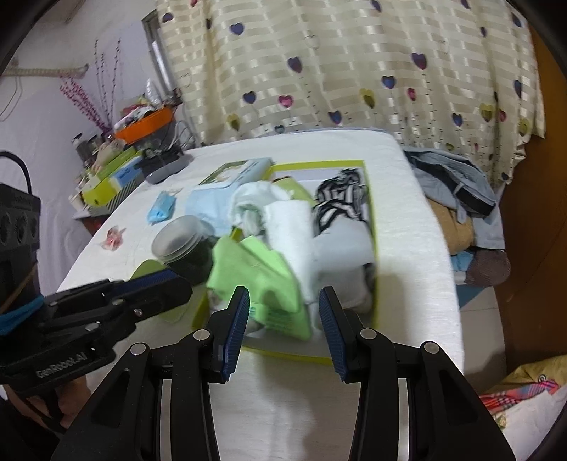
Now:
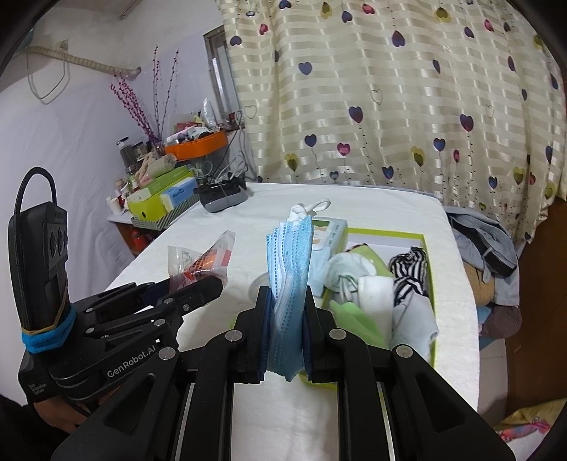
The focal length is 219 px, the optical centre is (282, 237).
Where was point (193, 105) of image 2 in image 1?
[139, 89]
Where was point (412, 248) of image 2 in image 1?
[343, 171]
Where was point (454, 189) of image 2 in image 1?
[415, 129]
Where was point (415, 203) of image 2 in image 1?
[362, 138]
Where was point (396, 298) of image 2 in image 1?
[318, 227]
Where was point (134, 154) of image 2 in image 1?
[89, 149]
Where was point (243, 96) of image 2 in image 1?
[177, 67]
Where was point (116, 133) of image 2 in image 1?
[69, 132]
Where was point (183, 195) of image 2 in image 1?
[130, 174]
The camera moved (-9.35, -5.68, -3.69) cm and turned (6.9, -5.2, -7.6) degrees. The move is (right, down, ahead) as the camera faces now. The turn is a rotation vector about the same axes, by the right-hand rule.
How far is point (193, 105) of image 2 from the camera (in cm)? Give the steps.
Match in image 1: (139, 89)
Lens distortion: too large to triangulate
Estimated depth ~ 87.8 cm
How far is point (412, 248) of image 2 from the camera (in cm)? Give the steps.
Match in image 1: (343, 171)
Lens distortion: too large to triangulate
Estimated depth ~ 29.6 cm
